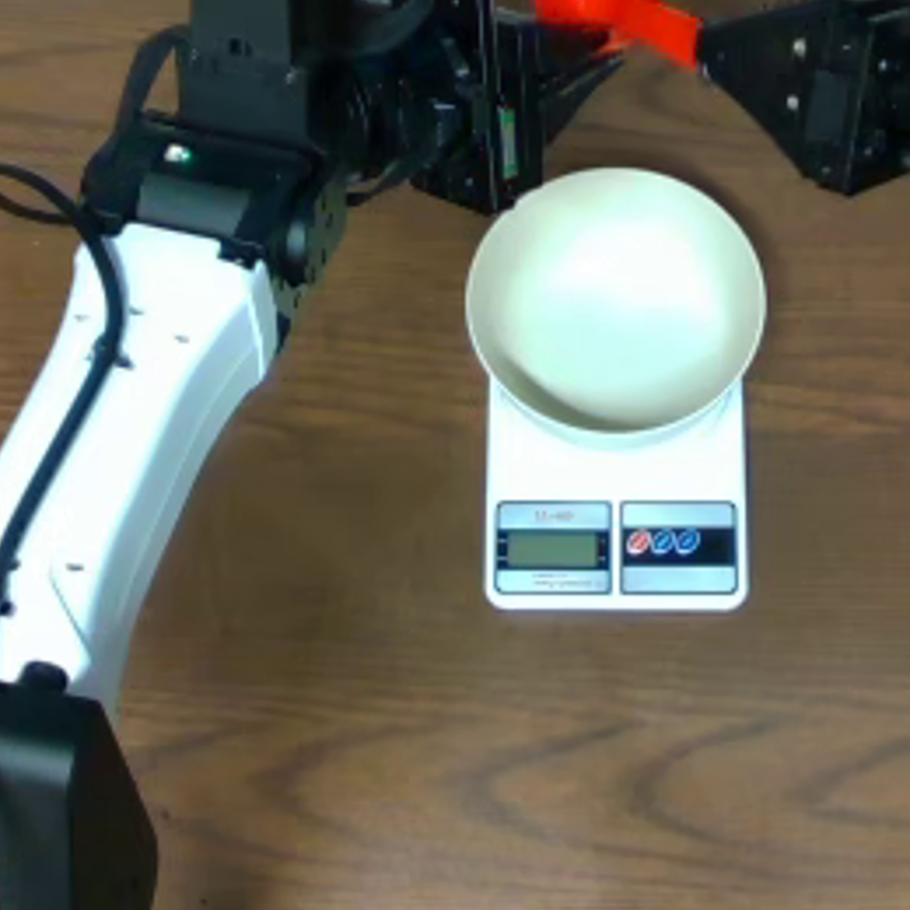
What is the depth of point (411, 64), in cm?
64.7
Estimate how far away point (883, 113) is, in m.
0.610
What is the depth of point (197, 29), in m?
0.577
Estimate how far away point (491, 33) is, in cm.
65.1
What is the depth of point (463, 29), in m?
0.658
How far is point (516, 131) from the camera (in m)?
0.677
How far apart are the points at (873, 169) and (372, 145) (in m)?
0.199
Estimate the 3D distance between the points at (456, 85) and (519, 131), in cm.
3.6
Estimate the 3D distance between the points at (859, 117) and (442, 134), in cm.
17.2
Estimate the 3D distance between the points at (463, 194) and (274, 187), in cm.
15.9
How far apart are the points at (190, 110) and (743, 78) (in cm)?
22.8
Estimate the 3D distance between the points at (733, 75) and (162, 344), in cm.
28.5
